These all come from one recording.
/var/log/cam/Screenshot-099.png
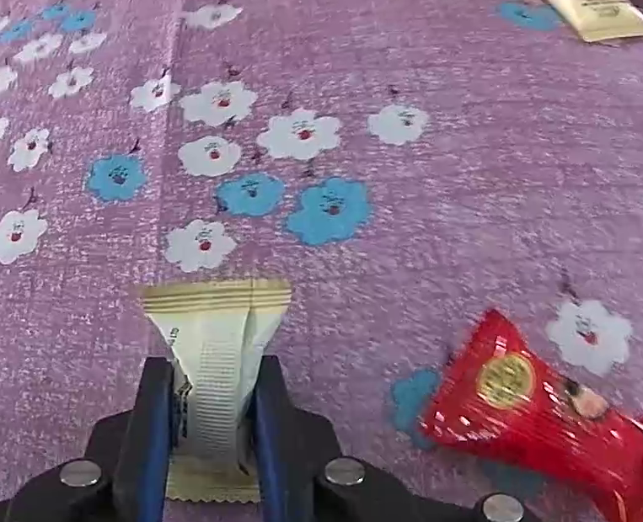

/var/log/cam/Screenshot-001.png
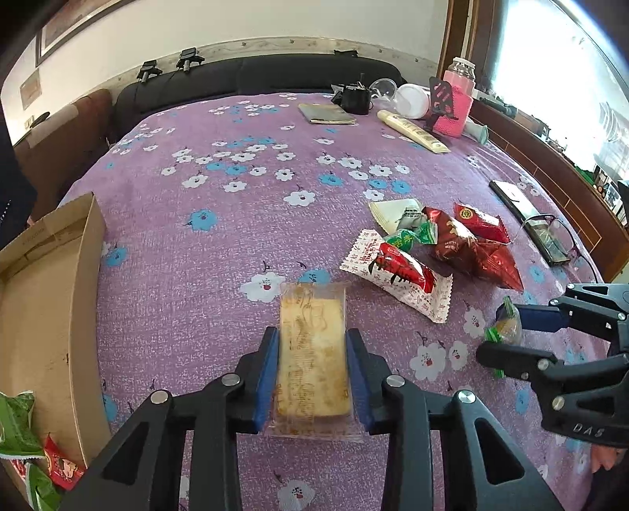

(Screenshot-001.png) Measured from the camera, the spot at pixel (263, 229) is 17.9 centimetres away.
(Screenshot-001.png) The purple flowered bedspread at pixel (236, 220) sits 18.4 centimetres from the camera.
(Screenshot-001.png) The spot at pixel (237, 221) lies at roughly 18.3 centimetres from the camera.
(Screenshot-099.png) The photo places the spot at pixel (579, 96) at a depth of 18.0 centimetres.
